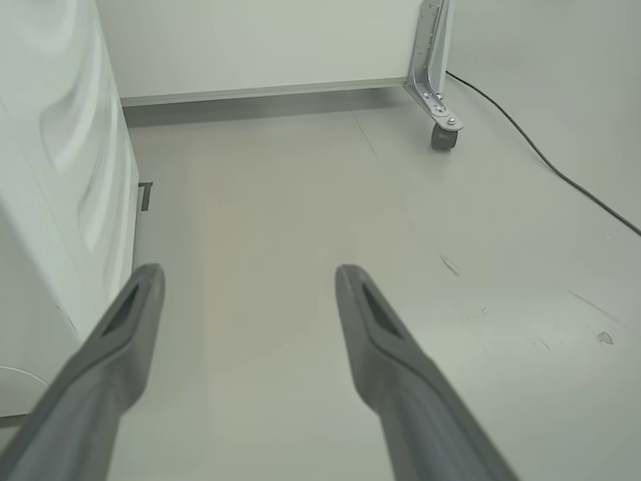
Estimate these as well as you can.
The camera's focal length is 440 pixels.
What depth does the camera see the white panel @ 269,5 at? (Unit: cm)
80.8

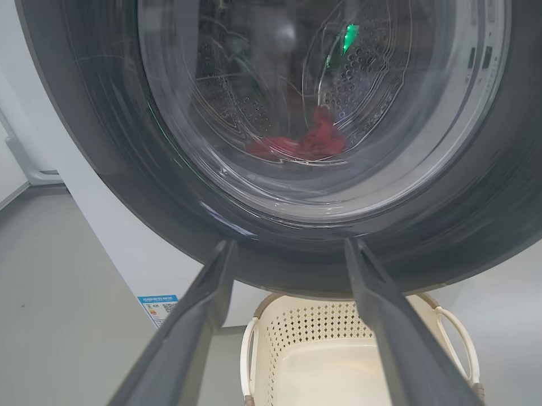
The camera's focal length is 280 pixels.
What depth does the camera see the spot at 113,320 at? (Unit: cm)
47.6

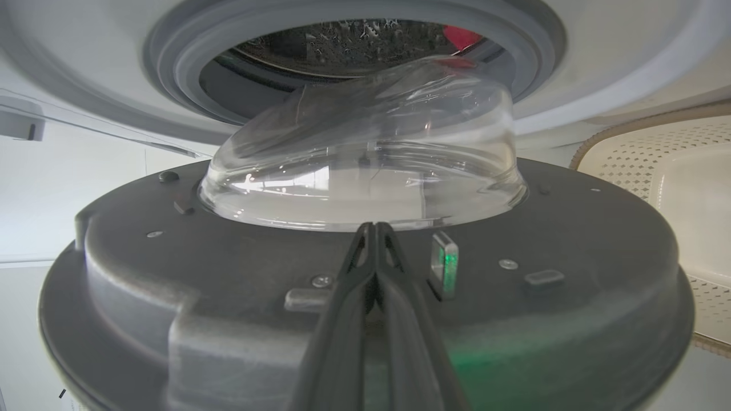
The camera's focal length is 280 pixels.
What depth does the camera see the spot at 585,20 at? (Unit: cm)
15.3

